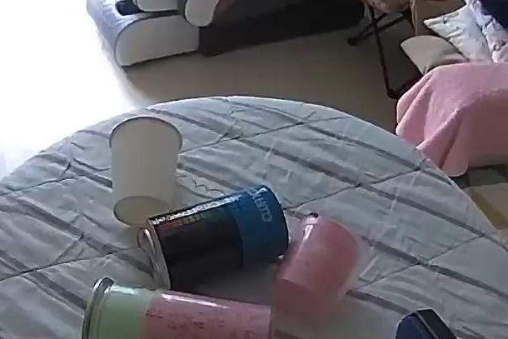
To reach the pink cup at <316, 266> starting at the black-and-blue cup at <216, 233>, which would be the wrong way to move in the image, left or right? -> left
To narrow the gap between the black-and-blue cup at <216, 233> and the pink cup at <316, 266> by nudging only the pink cup at <316, 266>, which side of the pink cup at <316, 266> do you touch, right or left, in the camera's view? -> right
